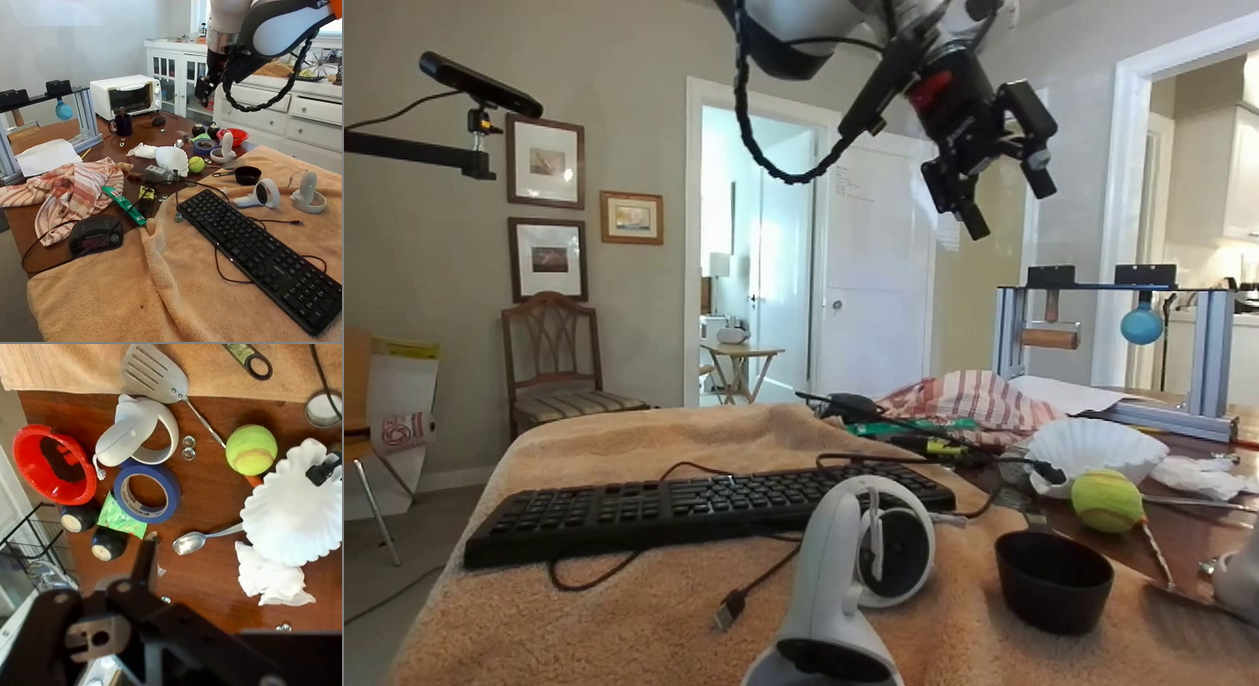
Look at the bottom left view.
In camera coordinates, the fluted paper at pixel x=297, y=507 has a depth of 47 cm.
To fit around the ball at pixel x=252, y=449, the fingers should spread 6 cm.
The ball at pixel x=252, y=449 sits 42 cm from the camera.
